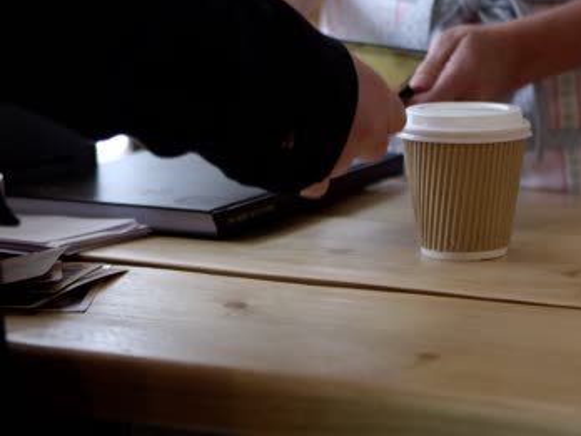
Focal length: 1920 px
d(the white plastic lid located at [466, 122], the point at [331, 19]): 0.49 m.
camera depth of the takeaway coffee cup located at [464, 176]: 1.37 m.
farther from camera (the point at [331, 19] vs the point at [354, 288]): The point at [331, 19].
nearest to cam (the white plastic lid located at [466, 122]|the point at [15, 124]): The white plastic lid located at [466, 122].
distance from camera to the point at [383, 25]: 1.78 m.
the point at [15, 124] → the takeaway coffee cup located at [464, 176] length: 0.45 m.
